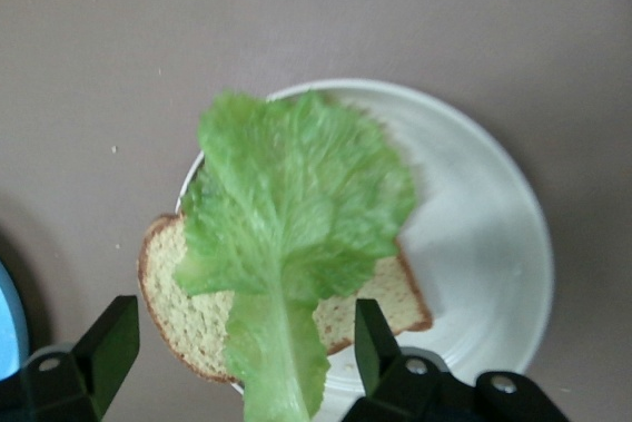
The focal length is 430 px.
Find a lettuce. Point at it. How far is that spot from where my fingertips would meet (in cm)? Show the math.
Where the fingertips would meet: at (250, 313), depth ~ 16.4 cm
Lettuce: at (292, 200), depth ~ 20.6 cm
Forward = object depth - fingertip depth = 20.6 - 16.4 = 4.2 cm
Right of the fingertips ~ 1.7 cm
Down from the fingertips ~ -3.9 cm
Total distance = sqrt(forward**2 + right**2 + down**2) = sqrt(4.2**2 + 1.7**2 + (-3.9)**2) = 6.0 cm
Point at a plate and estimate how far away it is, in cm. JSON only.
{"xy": [489, 222], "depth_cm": 21.9}
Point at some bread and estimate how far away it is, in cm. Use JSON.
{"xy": [180, 316], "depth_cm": 23.9}
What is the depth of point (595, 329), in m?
0.221
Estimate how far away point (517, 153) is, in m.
0.222
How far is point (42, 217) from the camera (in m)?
0.313
